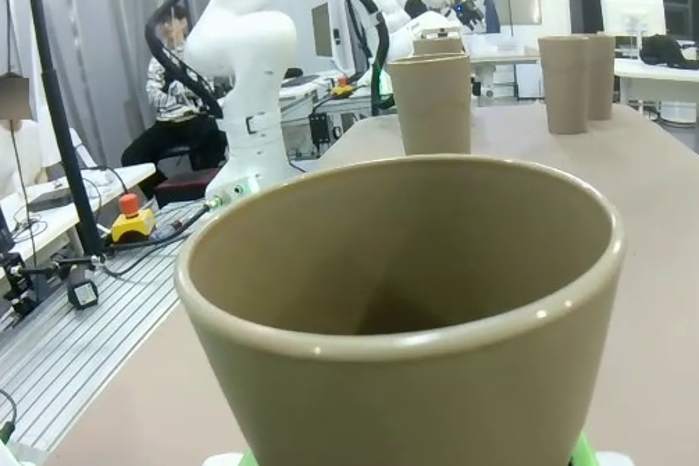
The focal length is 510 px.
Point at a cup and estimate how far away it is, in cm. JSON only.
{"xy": [432, 84], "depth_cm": 47.6}
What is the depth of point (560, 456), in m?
0.08
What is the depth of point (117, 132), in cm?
366.0
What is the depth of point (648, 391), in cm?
25.6
